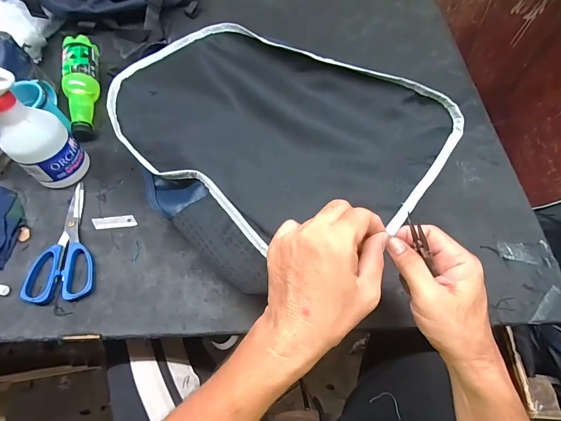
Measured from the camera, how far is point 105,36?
2.167 ft

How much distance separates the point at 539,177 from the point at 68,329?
5.137 feet

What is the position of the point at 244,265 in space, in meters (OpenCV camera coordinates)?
(-0.039, 0.060, 0.340)

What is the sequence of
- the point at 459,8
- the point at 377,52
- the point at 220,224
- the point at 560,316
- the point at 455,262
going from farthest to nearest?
the point at 459,8
the point at 377,52
the point at 560,316
the point at 220,224
the point at 455,262

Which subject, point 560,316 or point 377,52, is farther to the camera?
point 377,52

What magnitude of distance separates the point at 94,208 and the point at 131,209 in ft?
0.174

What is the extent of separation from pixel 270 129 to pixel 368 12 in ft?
1.599

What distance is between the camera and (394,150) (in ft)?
1.229

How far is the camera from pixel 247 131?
449 mm

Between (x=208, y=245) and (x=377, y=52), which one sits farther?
(x=377, y=52)

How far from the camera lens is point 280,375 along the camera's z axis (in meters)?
0.240

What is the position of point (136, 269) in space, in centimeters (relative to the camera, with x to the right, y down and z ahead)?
(-19.5, 8.0, 42.6)

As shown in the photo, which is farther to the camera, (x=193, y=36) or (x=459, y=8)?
(x=459, y=8)

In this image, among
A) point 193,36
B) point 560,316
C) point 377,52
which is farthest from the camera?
point 377,52

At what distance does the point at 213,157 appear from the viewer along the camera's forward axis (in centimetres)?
43.4

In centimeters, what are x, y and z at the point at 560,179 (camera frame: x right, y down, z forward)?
(102.6, -11.3, 115.5)

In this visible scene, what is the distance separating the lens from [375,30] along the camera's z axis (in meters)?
0.673

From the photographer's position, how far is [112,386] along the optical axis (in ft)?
1.511

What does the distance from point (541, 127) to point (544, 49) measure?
289 millimetres

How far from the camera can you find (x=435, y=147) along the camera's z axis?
35.4 cm

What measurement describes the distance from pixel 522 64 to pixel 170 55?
1441 mm

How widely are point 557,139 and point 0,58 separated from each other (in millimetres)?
1603

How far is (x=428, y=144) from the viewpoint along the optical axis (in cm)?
36.0
